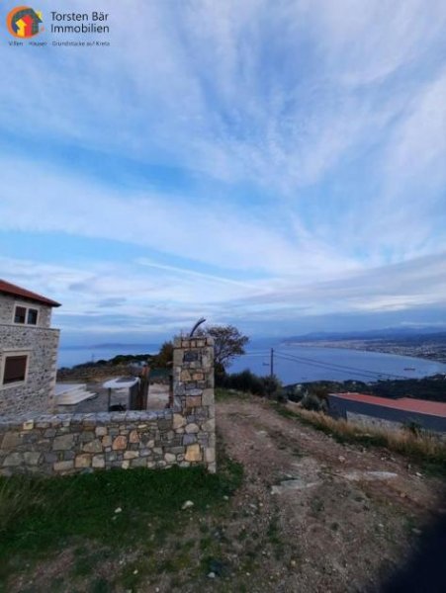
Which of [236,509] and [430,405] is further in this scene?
[430,405]

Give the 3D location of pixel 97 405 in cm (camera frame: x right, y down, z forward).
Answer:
(-564, 490, 1266)

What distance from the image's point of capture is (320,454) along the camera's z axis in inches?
267

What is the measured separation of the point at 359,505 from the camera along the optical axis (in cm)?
461

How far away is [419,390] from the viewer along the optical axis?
25.1 m

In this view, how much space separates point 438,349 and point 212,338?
5328cm

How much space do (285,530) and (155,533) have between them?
5.95 ft

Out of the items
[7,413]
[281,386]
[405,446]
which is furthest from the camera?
[281,386]

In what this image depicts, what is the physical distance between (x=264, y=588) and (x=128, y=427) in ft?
10.6

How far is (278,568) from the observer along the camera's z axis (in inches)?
130

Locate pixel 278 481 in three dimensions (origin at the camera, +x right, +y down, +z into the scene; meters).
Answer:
(1.06, 3.54, 5.38)

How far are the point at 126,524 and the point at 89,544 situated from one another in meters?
0.50

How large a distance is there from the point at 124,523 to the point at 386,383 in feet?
110

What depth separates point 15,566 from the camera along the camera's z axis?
3.29m

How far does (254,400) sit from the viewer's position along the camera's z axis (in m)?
12.8

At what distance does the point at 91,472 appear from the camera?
16.8 ft

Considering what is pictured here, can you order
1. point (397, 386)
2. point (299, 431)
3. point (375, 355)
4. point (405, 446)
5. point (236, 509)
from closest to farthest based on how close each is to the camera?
1. point (236, 509)
2. point (405, 446)
3. point (299, 431)
4. point (397, 386)
5. point (375, 355)

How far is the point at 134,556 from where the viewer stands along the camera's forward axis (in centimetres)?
343

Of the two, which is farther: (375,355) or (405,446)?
(375,355)

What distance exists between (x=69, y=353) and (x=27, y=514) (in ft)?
283

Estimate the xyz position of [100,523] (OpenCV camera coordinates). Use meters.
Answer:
(-1.76, 3.25, 4.04)

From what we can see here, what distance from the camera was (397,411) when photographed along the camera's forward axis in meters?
15.1

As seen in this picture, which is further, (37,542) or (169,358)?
(169,358)
